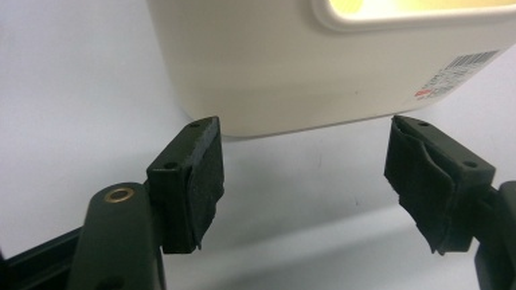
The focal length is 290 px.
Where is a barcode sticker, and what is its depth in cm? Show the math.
Location: (464, 66)
Edges: (419, 100), (482, 53)
Apparent span = sqrt((482 - 419)**2 + (100 - 53)**2) = 79 px
Physical span ~ 3.8 cm
Depth = focal length * physical span / apparent span = 290 * 3.8 / 79 = 13.9 cm
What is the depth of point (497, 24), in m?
0.107
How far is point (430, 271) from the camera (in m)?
0.147
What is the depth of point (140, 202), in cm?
6.9
